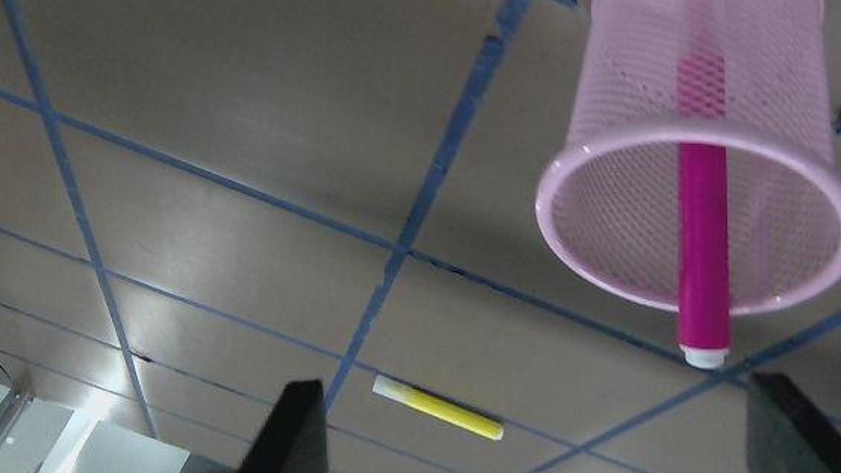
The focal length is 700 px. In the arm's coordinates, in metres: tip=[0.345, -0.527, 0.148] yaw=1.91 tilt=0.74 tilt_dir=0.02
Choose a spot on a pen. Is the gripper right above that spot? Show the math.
Pen: at (699, 231)
Spot straight below the gripper: (623, 3)
Gap right in the image ≈ 0.036 m
Gap up in the image ≈ -0.014 m
Image right, in the arm's axes = (cos(yaw), sin(yaw)) = (cos(1.91), sin(1.91)) = (-0.333, 0.943)
Image up, in the arm's axes = (-sin(yaw), cos(yaw)) = (-0.943, -0.333)
Move = gap right * image right + gap up * image up = 0.036 * (-0.333, 0.943) + (-0.014) * (-0.943, -0.333) = (0.001, 0.039) m
Goal = tip + move = (0.345, -0.527) + (0.001, 0.039) = (0.346, -0.488) m
Length of the move = sqrt(0.001^2 + 0.039^2) = 0.039 m
Lined up (within 0.02 m)? 0.039 >= 0.02, so no
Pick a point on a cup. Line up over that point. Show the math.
Cup: at (644, 21)
Spot straight below the gripper: (623, 3)
Gap right in the image ≈ 0.009 m
Gap up in the image ≈ 0.029 m (measured in the arm's xy plane; from this camera angle, the point appears below the landing spot)
Image right, in the arm's axes = (cos(yaw), sin(yaw)) = (cos(1.91), sin(1.91)) = (-0.333, 0.943)
Image up, in the arm's axes = (-sin(yaw), cos(yaw)) = (-0.943, -0.333)
Move = gap right * image right + gap up * image up = 0.009 * (-0.333, 0.943) + 0.029 * (-0.943, -0.333) = (-0.030, -0.001) m
Goal = tip + move = (0.345, -0.527) + (-0.030, -0.001) = (0.315, -0.528) m
Length of the move = sqrt((-0.030)^2 + (-0.001)^2) = 0.030 m
Lined up to begin with (within 0.02 m)? 0.030 >= 0.02, so no
